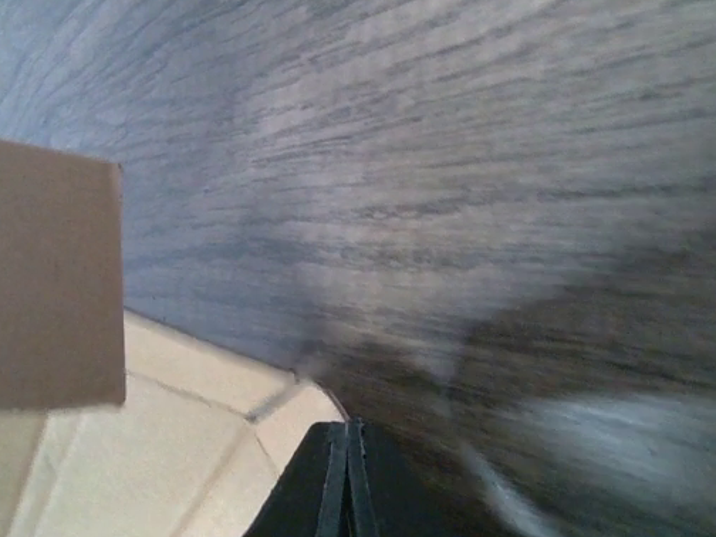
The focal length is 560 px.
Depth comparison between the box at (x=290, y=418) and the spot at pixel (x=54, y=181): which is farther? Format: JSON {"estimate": "box at (x=290, y=418)"}
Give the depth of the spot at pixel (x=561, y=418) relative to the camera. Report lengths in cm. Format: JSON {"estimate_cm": 8.8}
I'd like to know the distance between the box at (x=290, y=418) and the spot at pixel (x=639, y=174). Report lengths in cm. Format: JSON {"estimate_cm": 9.4}
